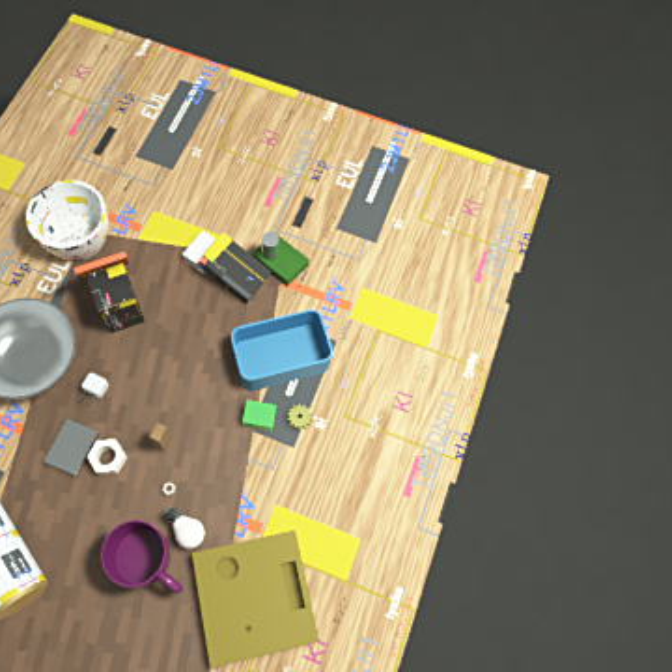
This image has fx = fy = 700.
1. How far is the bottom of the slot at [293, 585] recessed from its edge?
approximately 0.7 in
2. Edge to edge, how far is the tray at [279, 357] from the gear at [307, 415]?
approximately 1.4 in
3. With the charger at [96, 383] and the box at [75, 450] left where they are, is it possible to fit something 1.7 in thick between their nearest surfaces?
nope
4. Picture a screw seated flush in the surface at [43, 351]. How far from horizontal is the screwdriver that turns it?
approximately 89°
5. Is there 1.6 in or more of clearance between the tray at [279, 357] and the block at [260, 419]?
nope
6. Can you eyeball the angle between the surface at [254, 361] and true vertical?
approximately 90°
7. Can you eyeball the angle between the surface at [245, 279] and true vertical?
approximately 75°
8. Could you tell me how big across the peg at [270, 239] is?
approximately 0.9 in
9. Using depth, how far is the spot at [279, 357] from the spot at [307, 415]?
approximately 3.5 in
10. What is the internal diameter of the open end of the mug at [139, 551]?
approximately 2.7 in
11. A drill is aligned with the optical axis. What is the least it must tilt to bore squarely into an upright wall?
approximately 68°
